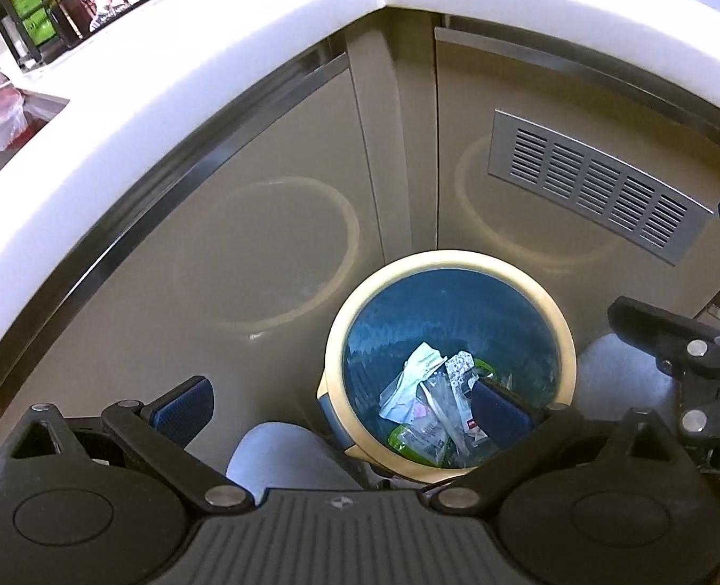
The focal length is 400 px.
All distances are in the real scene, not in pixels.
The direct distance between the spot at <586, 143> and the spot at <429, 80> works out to 6.6in.
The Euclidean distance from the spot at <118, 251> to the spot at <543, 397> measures 18.0in.
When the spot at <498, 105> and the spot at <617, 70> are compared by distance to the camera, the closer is the spot at <617, 70>.
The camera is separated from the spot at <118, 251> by 8.5in.
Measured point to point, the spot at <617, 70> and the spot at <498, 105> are 5.1in apart.
